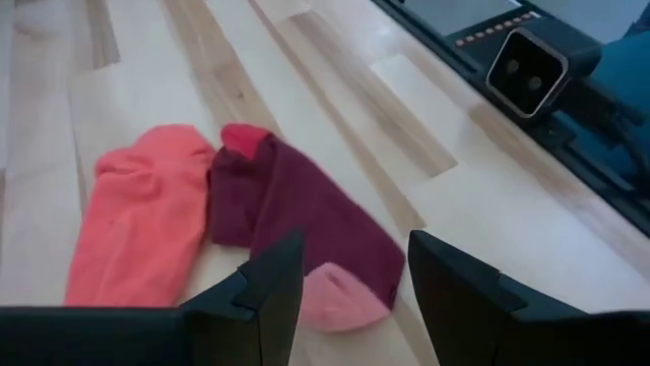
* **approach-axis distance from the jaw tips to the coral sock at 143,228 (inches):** 2.5
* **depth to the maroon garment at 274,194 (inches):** 6.9
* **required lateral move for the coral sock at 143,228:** left
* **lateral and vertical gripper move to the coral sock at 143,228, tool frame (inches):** left by 4.4, down by 1.1
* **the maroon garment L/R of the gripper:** left
